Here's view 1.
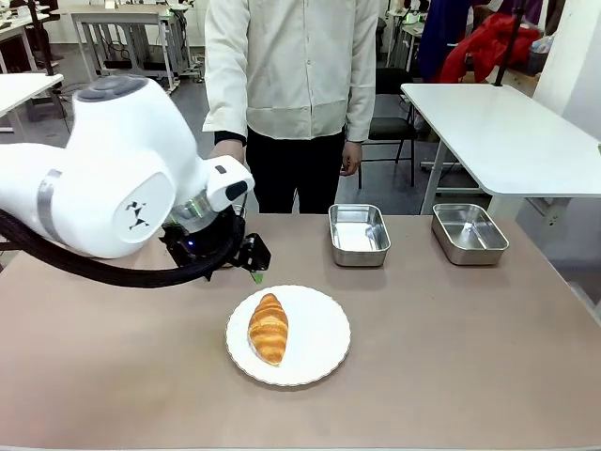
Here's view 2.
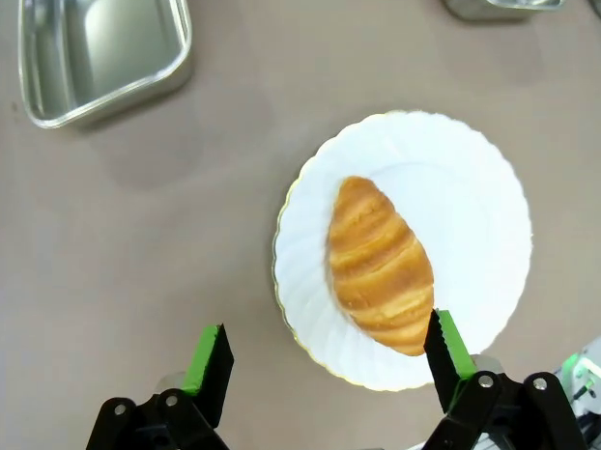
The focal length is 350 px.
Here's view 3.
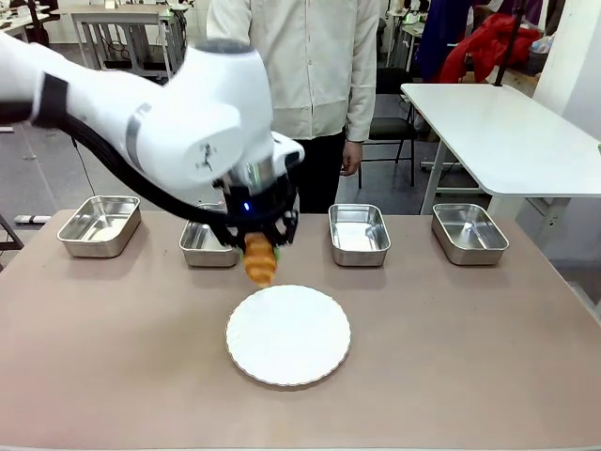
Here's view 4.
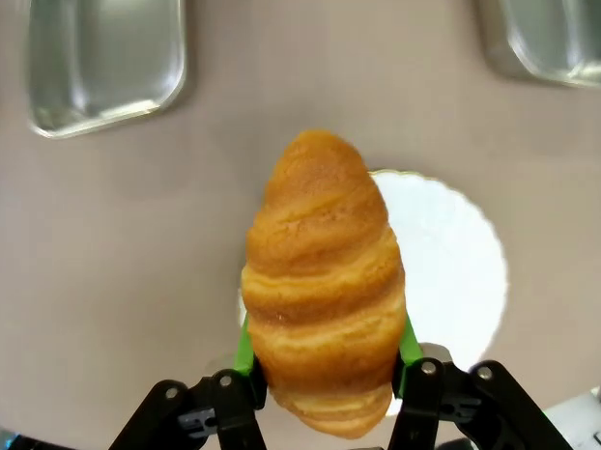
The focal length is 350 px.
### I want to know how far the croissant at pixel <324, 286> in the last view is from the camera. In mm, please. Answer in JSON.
{"estimate_mm": 103}

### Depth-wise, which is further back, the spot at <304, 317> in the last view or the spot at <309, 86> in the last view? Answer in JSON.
{"estimate": "spot at <309, 86> in the last view"}

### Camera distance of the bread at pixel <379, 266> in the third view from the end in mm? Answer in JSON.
{"estimate_mm": 230}

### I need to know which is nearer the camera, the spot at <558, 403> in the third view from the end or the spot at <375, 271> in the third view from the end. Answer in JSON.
{"estimate": "spot at <558, 403> in the third view from the end"}

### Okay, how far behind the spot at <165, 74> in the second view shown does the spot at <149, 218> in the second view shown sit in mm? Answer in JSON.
{"estimate_mm": 58}

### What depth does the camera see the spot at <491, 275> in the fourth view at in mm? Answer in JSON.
{"estimate_mm": 266}

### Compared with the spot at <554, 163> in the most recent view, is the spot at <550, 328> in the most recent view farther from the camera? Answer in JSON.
{"estimate": true}

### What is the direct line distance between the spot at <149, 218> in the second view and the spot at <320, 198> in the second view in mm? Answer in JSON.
{"estimate_mm": 128}

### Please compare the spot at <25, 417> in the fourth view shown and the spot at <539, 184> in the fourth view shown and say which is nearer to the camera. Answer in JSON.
{"estimate": "spot at <539, 184> in the fourth view shown"}

